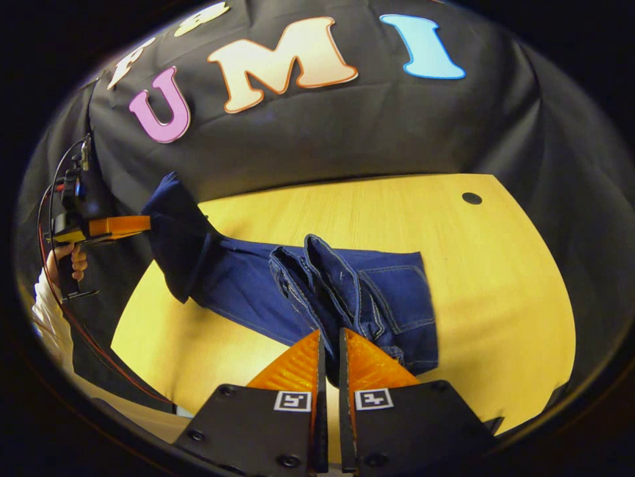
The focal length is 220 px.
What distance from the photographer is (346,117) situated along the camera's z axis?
1.532 ft

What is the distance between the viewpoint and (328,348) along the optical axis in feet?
0.354

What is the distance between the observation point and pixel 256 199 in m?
0.698

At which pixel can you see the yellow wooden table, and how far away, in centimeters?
(491,285), 27.4 centimeters

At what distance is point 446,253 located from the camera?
0.358m

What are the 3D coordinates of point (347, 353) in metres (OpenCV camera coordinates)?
(0.015, 0.071, 0.098)

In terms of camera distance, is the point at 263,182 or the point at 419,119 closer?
the point at 419,119

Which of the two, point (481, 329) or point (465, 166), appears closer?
point (481, 329)

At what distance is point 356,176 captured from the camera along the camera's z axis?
617 millimetres

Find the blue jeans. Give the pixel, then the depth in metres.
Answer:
[394, 298], 0.297 metres

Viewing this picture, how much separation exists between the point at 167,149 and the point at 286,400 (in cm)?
85.4

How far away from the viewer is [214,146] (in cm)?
55.5

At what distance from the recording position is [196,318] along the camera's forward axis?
38.4 cm

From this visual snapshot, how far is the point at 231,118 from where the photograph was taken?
48.0cm

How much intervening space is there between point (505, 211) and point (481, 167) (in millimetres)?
224

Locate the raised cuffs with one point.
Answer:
[172,218]

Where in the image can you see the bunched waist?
[318,265]

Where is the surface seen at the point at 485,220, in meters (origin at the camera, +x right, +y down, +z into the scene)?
(0.397, -0.053, 0.386)

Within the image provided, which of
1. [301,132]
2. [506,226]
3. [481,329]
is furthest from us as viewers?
[301,132]

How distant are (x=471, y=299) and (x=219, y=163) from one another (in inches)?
30.91

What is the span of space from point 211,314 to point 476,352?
49.7 centimetres
